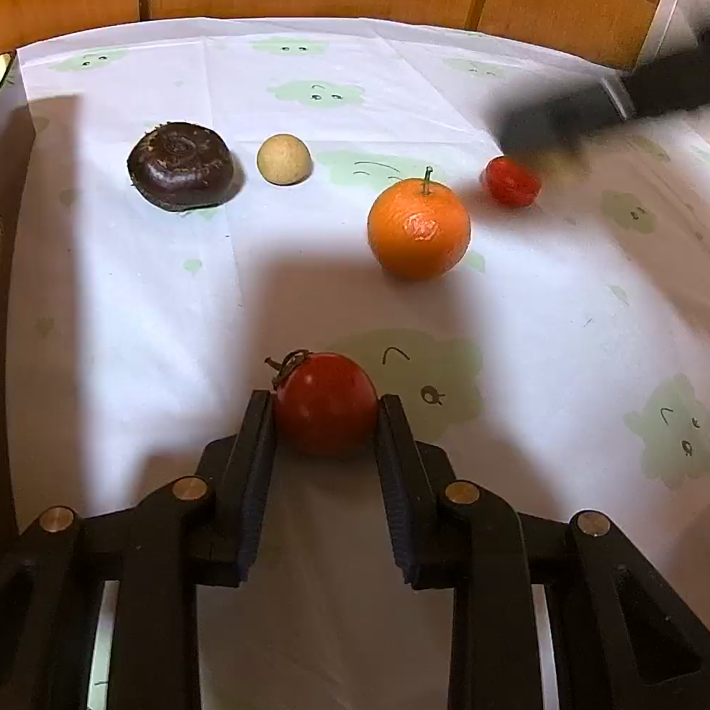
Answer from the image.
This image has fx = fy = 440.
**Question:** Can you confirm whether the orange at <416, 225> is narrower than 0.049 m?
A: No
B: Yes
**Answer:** B

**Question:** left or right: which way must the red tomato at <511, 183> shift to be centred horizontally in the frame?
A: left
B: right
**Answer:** A

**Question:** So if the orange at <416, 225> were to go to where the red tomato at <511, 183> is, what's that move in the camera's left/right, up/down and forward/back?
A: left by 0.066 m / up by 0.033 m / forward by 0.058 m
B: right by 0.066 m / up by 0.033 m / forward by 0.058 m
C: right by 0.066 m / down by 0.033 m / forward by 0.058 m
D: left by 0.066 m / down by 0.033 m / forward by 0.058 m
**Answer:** B

